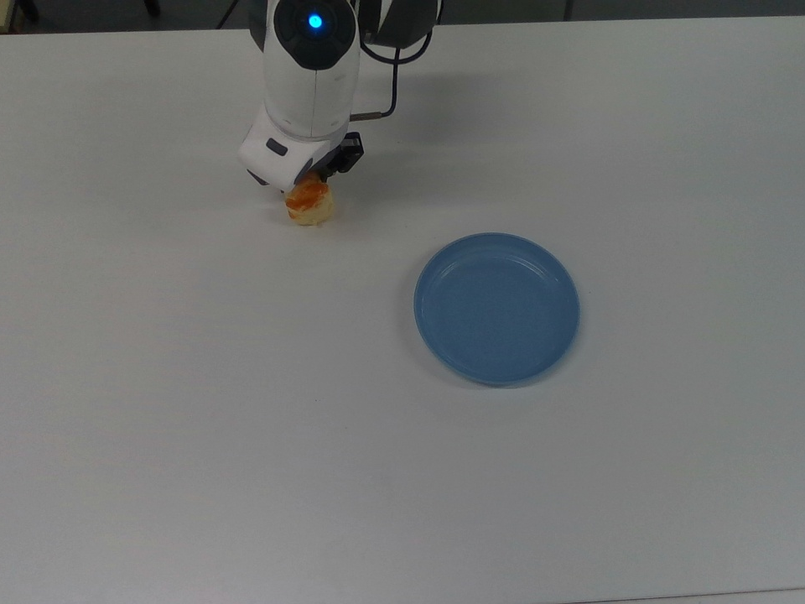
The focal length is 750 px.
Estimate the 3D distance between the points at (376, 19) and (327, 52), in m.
0.100
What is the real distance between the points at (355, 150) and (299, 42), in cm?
26.6
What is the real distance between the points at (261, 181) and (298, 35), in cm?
30.2
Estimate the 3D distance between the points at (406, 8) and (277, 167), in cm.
19.7
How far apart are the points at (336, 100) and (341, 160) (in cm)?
25.4
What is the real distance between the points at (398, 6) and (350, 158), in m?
0.235
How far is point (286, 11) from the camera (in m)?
0.623
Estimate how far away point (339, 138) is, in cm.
77.4
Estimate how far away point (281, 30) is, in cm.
62.3
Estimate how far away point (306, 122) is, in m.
0.710
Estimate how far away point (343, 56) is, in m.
0.633
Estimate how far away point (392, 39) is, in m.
0.727
